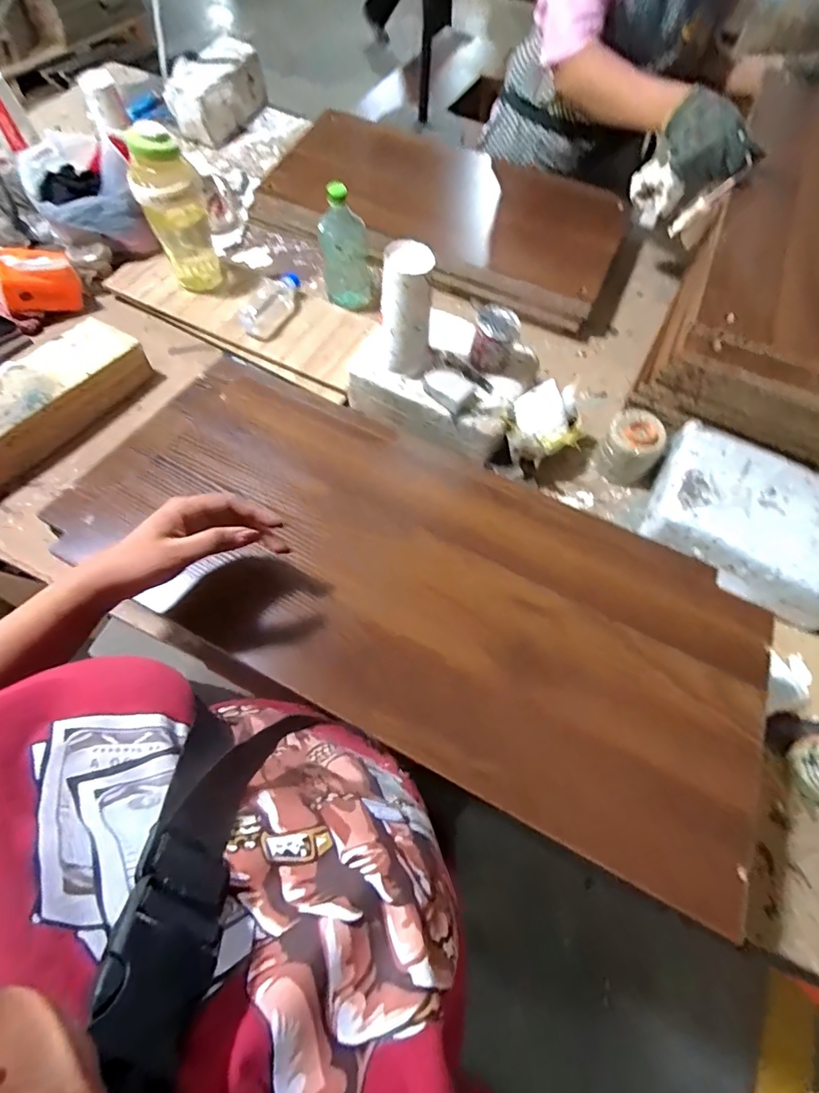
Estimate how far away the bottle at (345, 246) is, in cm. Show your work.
Endpoints: (333, 181), (354, 311)
Actual size ≈ 23.5 cm
Apparent size = sqrt((354 - 333)^2 + (311 - 181)^2) = 132 px
Focal length ≈ 500 px
Distance = focal length * actual size / apparent size = 500 * 23.5 / 132 = 89.0 cm
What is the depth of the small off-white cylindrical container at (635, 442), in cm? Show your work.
Endpoints: (651, 412), (611, 483)
Actual size ≈ 12.9 cm
Apparent size = sqrt((651 - 611)^2 + (483 - 412)^2) = 81 px
Distance = focal length * actual size / apparent size = 500 * 12.9 / 81 = 79.6 cm
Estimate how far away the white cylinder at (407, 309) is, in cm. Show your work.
Endpoints: (410, 239), (404, 377)
Actual size ≈ 20.6 cm
Apparent size = sqrt((410 - 404)^2 + (377 - 239)^2) = 138 px
Distance = focal length * actual size / apparent size = 500 * 20.6 / 138 = 74.6 cm
